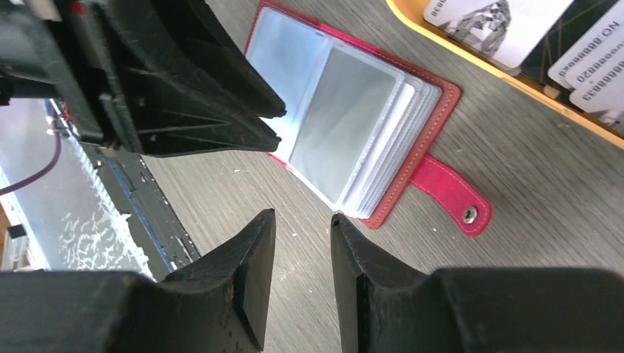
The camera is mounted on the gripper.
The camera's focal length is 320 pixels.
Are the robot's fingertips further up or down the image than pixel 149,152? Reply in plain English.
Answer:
The robot's fingertips are further down in the image.
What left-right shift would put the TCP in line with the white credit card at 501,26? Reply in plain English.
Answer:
3.7 inches right, approximately.
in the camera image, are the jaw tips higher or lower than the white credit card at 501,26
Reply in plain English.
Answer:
In the camera image, the jaw tips appear lower than the white credit card at 501,26.
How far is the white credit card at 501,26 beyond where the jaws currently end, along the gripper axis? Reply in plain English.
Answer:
2.7 inches forward.
